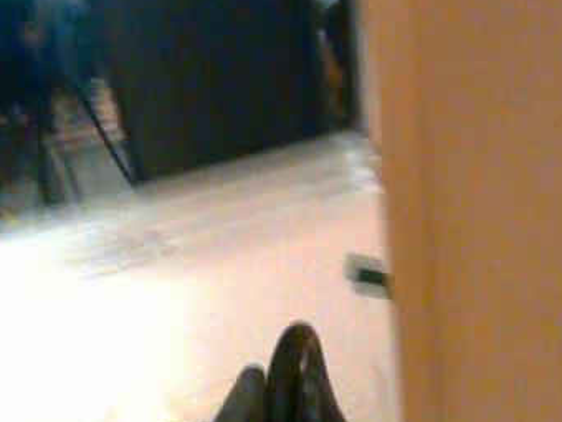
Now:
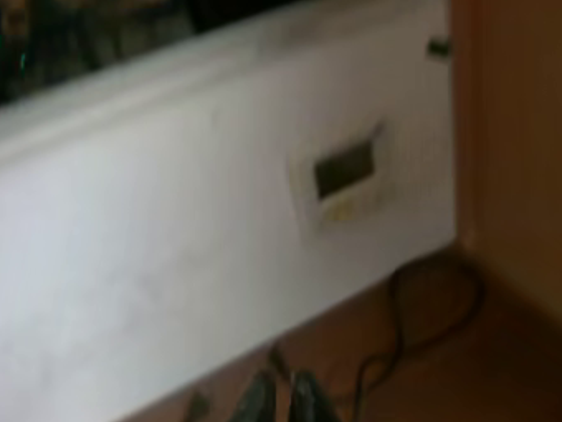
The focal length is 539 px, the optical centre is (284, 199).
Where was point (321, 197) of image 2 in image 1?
out of view
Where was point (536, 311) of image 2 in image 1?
out of view
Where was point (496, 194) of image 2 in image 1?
out of view
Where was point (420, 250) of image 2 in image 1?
out of view
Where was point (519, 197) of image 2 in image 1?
out of view
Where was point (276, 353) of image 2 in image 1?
out of view
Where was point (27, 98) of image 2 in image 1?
out of view
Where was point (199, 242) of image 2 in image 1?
out of view
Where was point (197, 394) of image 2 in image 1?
out of view
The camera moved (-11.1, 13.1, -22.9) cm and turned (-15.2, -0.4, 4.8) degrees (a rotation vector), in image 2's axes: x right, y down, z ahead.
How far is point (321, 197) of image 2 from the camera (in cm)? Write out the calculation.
Same point in image 1: out of view, so can't triangulate
Estimated depth ~ 63.4 cm
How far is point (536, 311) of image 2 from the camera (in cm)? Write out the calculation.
Same point in image 1: out of view, so can't triangulate
Estimated depth ~ 69.0 cm
